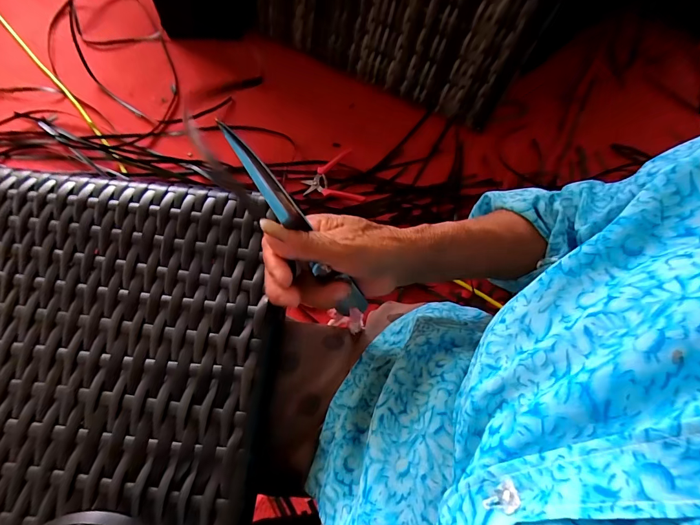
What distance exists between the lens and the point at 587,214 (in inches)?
11.59

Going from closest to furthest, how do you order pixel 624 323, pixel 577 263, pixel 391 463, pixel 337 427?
pixel 624 323 → pixel 577 263 → pixel 391 463 → pixel 337 427

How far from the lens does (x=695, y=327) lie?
13.3 cm

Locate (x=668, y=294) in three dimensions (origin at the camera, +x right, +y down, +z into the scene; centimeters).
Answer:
(13.8, 1.4, 15.5)

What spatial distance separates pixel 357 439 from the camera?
28.1 cm

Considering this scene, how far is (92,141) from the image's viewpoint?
2.607 ft

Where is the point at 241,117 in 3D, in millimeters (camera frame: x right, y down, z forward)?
(-259, -345, 857)

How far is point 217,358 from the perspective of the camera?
271mm

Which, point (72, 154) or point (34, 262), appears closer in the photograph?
point (34, 262)

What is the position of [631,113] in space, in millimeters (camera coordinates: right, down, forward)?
(773, -408, 986)

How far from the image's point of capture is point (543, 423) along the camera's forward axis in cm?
15.7

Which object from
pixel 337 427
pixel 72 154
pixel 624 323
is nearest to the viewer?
pixel 624 323

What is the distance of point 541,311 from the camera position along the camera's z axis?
204mm

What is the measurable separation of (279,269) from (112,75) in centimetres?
96.1

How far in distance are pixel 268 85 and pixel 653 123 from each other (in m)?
1.03

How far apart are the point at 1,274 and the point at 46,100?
77.3 centimetres

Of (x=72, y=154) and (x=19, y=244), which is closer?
(x=19, y=244)

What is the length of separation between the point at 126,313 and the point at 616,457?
315 millimetres

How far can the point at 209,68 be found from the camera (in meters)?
0.85

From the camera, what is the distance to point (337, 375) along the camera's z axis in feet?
1.00

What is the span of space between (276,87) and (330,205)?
323 mm

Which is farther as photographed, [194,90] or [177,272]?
[194,90]

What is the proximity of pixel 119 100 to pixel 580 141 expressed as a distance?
1159 millimetres
